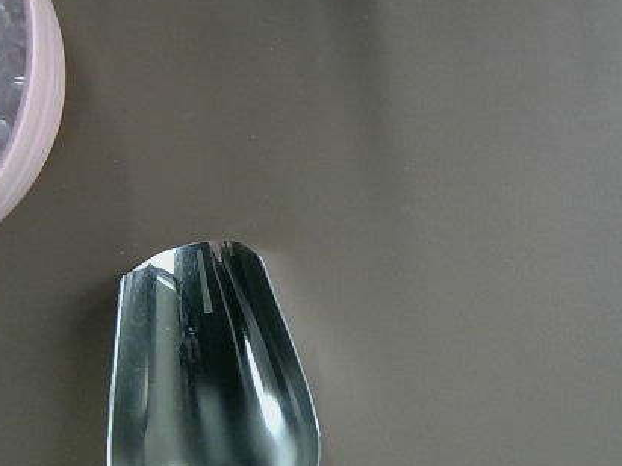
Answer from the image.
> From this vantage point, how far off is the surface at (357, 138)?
35 cm
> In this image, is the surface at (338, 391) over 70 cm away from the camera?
no
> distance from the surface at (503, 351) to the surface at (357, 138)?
13 cm
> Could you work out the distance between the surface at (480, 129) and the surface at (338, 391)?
15 cm
